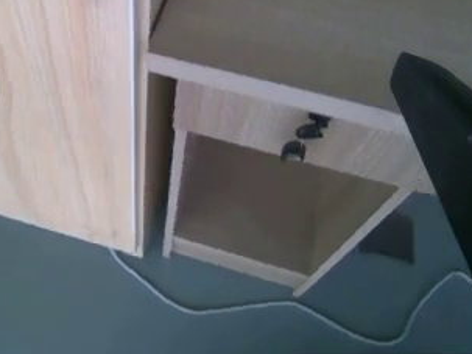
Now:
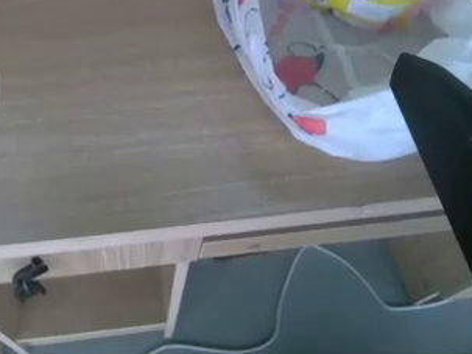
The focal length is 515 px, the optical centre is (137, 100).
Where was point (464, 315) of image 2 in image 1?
out of view
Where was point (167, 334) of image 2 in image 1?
[299, 291]
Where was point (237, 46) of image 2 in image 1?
out of view
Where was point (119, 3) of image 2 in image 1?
out of view
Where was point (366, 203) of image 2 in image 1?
out of view
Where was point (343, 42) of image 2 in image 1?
out of view
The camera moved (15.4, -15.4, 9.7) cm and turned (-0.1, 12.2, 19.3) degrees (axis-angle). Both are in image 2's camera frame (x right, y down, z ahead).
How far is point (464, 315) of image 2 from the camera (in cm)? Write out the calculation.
Same point in image 1: out of view, so can't triangulate
Depth by eye: about 104.3 cm
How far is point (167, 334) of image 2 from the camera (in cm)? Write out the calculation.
Same point in image 1: (299, 291)
Lens distortion: small
Without the rotation = (299, 291) rotated by (0.1, -12.2, -19.3) degrees = (236, 237)
Shift in y = 237 - 334 = -97 px
Pixels from centre = 237 - 100 = 137 px
Depth = (focal length * move down - pixels from centre * move ahead) / shift = (515 * (-15.4) - 137 * 9.7) / (-97) = (-7931 - 1328.9) / (-97) = -9259.9 / (-97) = 95.5 cm
